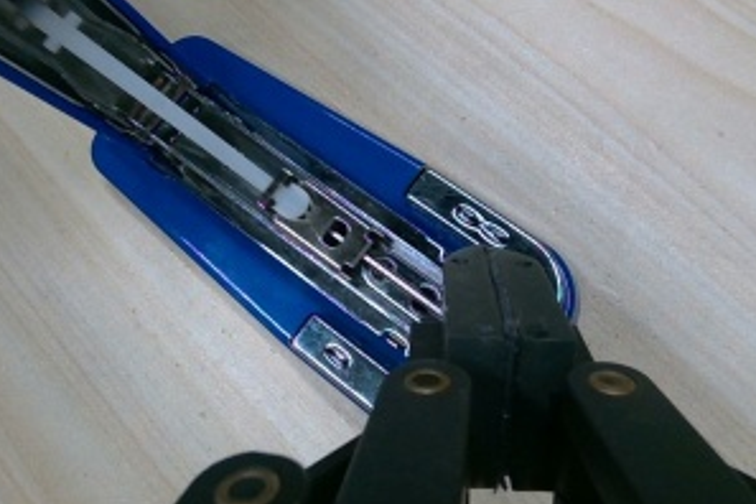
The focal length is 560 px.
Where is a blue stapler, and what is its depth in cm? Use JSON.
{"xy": [319, 220], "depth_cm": 13.3}
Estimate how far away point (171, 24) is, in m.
0.171
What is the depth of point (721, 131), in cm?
14.4
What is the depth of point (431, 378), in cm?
6.1
